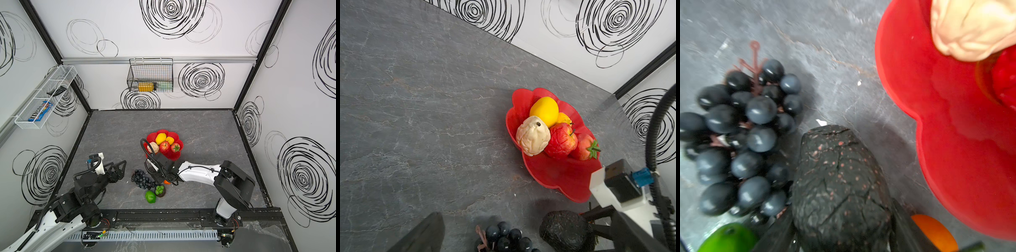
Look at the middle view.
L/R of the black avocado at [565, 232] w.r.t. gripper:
right
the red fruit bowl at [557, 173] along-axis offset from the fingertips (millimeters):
239
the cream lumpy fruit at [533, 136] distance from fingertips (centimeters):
22.6
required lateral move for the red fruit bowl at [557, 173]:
right
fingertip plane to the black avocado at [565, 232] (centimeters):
9.7
